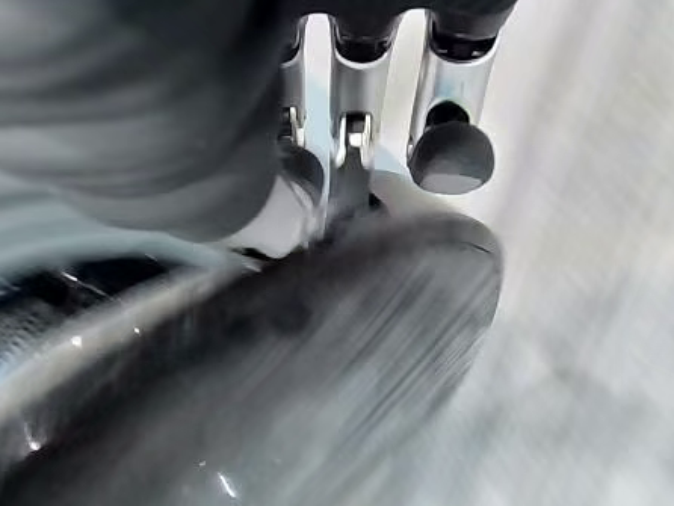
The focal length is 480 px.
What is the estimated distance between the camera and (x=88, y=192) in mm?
83

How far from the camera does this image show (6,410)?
0.495ft

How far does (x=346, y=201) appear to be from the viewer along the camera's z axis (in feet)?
0.478

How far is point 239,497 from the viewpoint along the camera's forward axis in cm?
20.4

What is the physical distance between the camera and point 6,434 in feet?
0.486

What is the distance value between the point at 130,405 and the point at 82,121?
122mm

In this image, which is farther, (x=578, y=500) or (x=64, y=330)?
(x=578, y=500)

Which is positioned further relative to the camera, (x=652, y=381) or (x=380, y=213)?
(x=652, y=381)

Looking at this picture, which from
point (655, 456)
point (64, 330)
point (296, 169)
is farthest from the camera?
point (655, 456)

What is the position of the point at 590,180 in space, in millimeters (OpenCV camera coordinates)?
(256, -73, 503)

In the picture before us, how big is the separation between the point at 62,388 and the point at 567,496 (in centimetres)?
49.0

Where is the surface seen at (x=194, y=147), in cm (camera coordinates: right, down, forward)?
(-2.0, -1.5, 6.7)

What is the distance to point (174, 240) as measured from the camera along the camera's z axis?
0.547 feet

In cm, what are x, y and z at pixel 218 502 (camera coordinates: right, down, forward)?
(-5.0, 10.5, 19.8)

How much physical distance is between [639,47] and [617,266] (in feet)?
0.734

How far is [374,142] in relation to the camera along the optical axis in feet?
0.480

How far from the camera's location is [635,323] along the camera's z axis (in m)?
0.480

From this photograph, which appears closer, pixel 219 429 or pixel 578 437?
pixel 219 429

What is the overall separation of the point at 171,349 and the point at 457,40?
122 mm

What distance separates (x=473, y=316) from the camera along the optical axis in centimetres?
20.0

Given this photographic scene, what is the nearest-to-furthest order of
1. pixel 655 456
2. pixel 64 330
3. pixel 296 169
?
pixel 296 169, pixel 64 330, pixel 655 456

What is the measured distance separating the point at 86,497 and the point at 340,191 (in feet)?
0.439

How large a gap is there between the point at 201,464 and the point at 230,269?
0.289 feet
